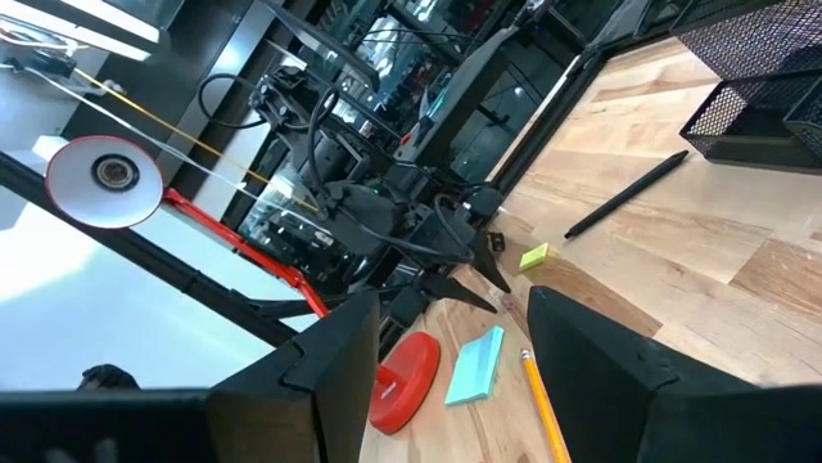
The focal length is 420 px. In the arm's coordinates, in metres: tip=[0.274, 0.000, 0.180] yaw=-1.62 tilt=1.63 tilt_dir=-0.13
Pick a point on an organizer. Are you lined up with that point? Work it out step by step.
Organizer: at (754, 37)
Spot straight below the gripper: below the picture
Gap right in the picture: about 0.209 m
Gap up in the picture: about 0.200 m
Picture right, in the arm's axes = (cos(yaw), sin(yaw)) = (cos(-1.62), sin(-1.62)) = (-0.049, -0.999)
Picture up, in the arm's axes = (-sin(yaw), cos(yaw)) = (0.999, -0.049)
Move = gap right * picture right + gap up * picture up = 0.209 * (-0.049, -0.999) + 0.200 * (0.999, -0.049) = (0.190, -0.219) m
Goal = tip + move = (0.274, 0.000) + (0.190, -0.219) = (0.464, -0.219) m
Distance to move = sqrt(0.190^2 + (-0.219)^2) = 0.290 m
Lined up (within 0.02 m)? 0.290 >= 0.02, so no
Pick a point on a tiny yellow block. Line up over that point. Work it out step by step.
Tiny yellow block: at (541, 252)
Spot straight below the gripper: below the picture
Gap right in the picture: about -0.001 m
Gap up in the picture: about 0.364 m
Picture right, in the arm's axes = (cos(yaw), sin(yaw)) = (cos(-1.62), sin(-1.62)) = (-0.049, -0.999)
Picture up, in the arm's axes = (-sin(yaw), cos(yaw)) = (0.999, -0.049)
Move = gap right * picture right + gap up * picture up = -0.001 * (-0.049, -0.999) + 0.364 * (0.999, -0.049) = (0.364, -0.017) m
Goal = tip + move = (0.274, 0.000) + (0.364, -0.017) = (0.638, -0.017) m
Distance to move = sqrt(0.364^2 + (-0.017)^2) = 0.364 m
Lined up before the move (within 0.02 m)? 0.364 >= 0.02, so no
